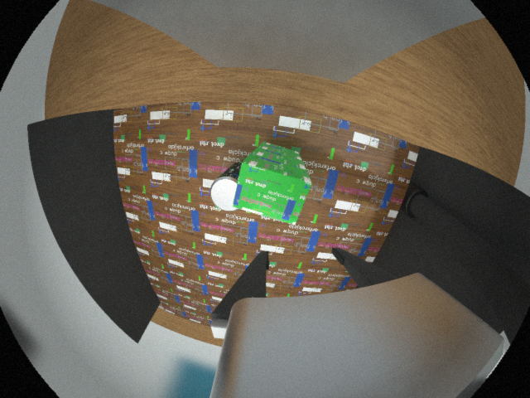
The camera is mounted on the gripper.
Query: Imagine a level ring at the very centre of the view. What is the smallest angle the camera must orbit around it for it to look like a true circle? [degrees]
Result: 25
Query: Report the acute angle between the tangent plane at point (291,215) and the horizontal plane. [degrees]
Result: 0
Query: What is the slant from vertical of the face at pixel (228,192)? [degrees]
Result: 90
